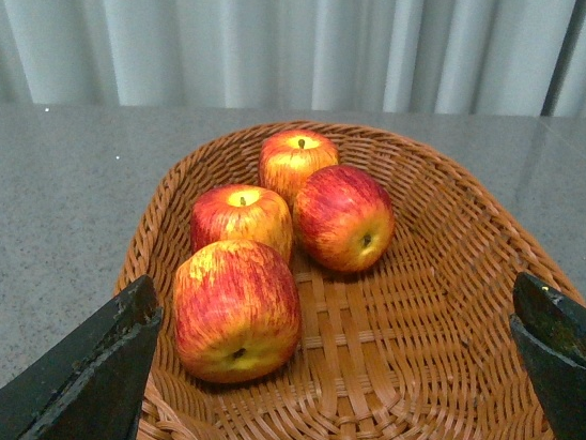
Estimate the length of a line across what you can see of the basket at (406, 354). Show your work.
True size ≈ 23.9 cm
Edges: (117, 281), (569, 281)
Apparent size = 569 − 117 = 452 px
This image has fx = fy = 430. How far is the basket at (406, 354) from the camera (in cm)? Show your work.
Distance = focal length × true size / apparent size = 430 × 23.9 / 452 = 22.7 cm
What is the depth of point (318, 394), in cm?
22.9
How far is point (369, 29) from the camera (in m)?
0.631
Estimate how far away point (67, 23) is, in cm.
63.0
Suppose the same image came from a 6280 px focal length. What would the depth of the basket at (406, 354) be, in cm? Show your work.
Distance = focal length × true size / apparent size = 6280 × 23.9 / 452 = 332.1 cm
